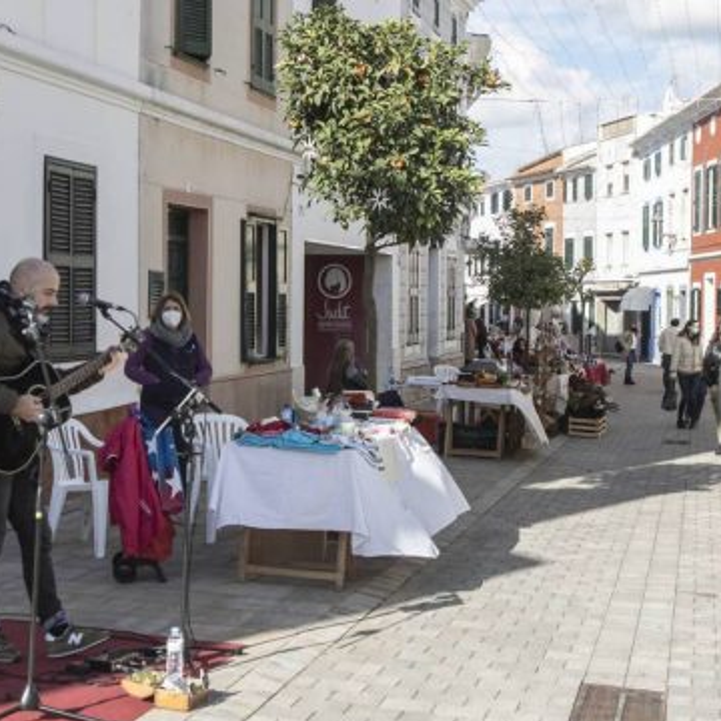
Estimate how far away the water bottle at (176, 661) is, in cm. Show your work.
Opposite edges: (178, 626), (174, 689)
Actual size across the view: about 25.9 cm
Apparent size = sqrt((178 - 174)^2 + (689 - 626)^2) = 63 px
Focal length: about 1330 px
Distance from the camera = focal length * actual size / apparent size = 1330 * 25.9 / 63 = 546.8 cm
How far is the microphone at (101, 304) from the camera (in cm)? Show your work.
Opposite edges: (78, 293), (128, 311)
Actual size across the view: about 21.7 cm
Apparent size = sqrt((128 - 78)^2 + (311 - 293)^2) = 53 px
Distance from the camera = focal length * actual size / apparent size = 1330 * 21.7 / 53 = 544.5 cm
